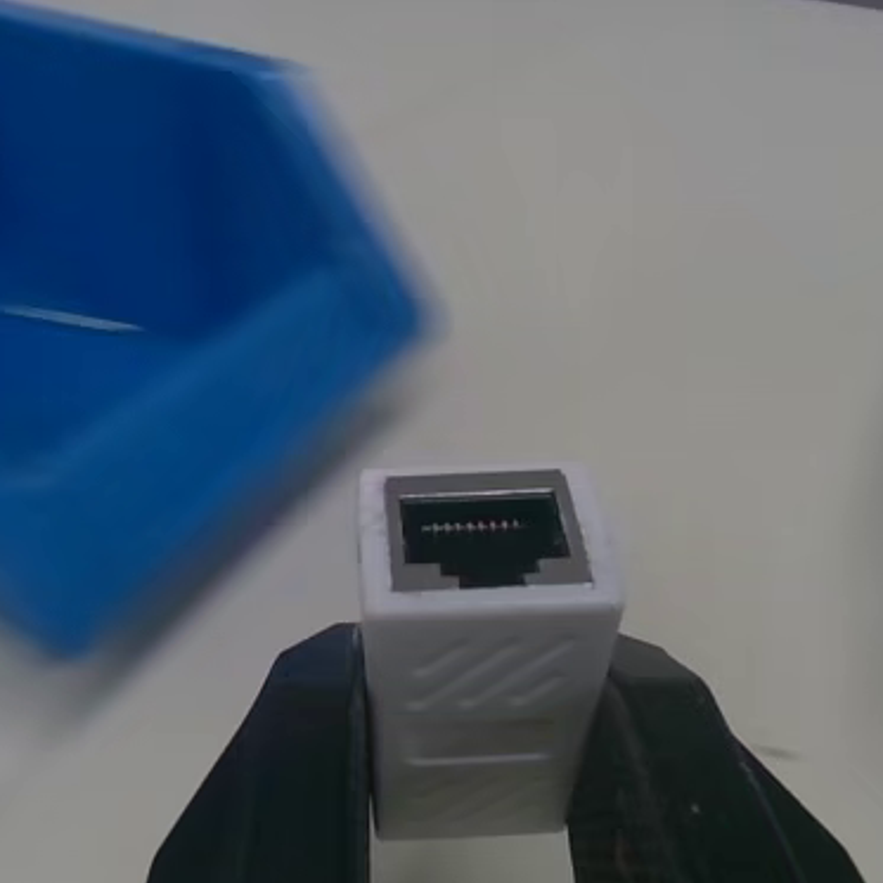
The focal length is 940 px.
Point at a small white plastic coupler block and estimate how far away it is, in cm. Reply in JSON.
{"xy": [484, 659], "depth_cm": 7.8}
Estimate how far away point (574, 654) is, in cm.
7.7
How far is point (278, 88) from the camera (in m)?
0.195
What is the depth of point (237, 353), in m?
0.173
